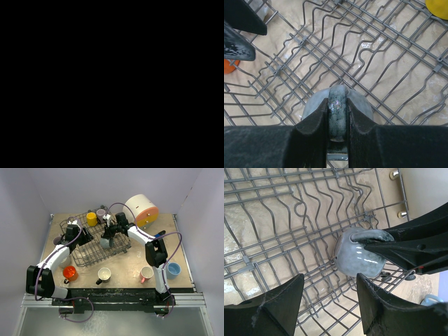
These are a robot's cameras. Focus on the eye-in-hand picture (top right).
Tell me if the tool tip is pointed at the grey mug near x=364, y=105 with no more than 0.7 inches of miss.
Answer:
No.
